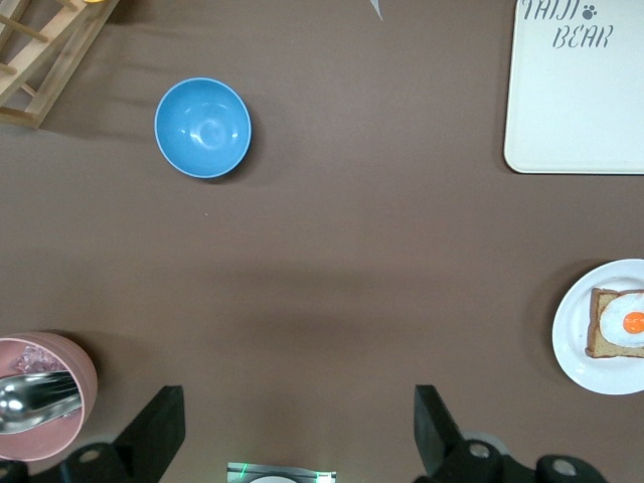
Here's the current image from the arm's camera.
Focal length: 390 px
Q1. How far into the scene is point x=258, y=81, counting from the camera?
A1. Roughly 57.6 cm

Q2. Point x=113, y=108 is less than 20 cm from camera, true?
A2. No

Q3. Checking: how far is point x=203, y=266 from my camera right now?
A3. Roughly 62.6 cm

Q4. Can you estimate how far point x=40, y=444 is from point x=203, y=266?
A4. Roughly 37.8 cm

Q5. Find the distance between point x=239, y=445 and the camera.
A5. Roughly 68.0 cm

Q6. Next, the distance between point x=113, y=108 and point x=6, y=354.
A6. Roughly 42.4 cm

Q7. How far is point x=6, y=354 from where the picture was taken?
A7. Roughly 61.2 cm

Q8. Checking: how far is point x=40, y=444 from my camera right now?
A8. Roughly 61.0 cm

